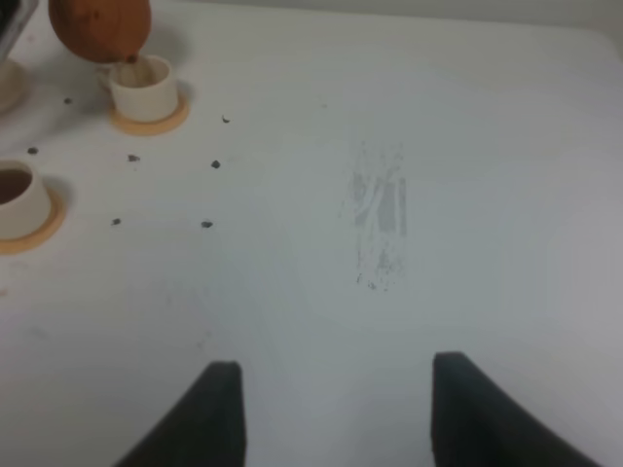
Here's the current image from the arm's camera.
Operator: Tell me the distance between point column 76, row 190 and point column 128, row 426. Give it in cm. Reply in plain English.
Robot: I get 21.2 cm.
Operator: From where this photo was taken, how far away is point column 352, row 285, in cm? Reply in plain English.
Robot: Roughly 41.6 cm from the viewpoint.
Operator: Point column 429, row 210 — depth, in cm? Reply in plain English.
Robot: It's 46.6 cm away.
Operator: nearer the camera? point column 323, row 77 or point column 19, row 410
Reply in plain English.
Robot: I'd say point column 19, row 410.
